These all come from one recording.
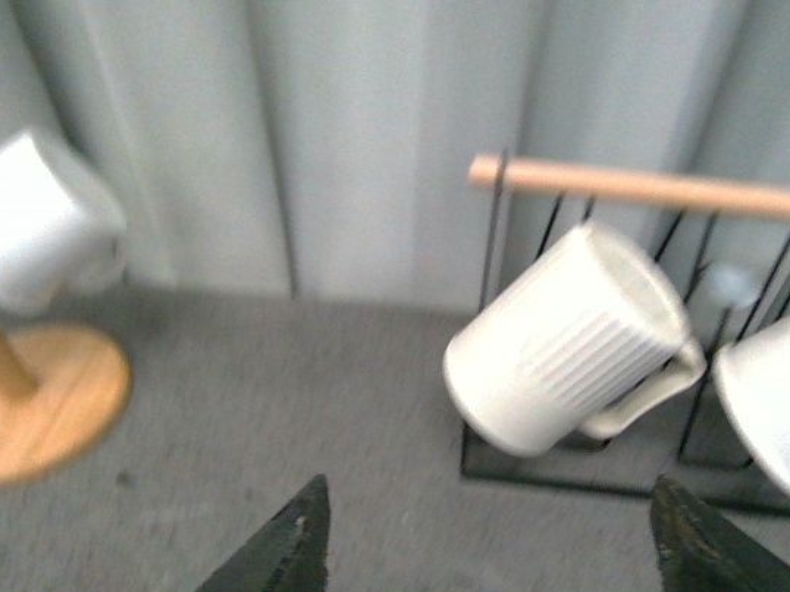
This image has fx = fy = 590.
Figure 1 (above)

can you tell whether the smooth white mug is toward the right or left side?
left
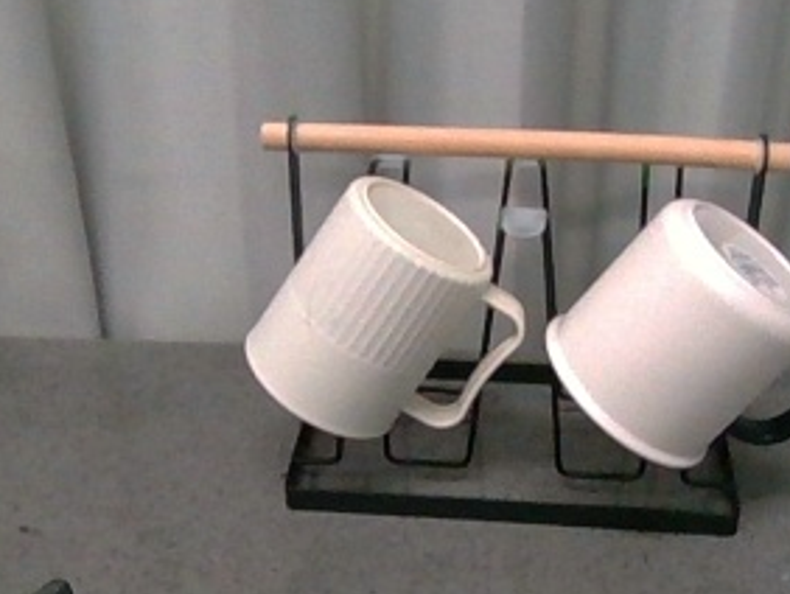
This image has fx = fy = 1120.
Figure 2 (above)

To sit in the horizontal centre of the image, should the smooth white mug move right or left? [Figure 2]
left
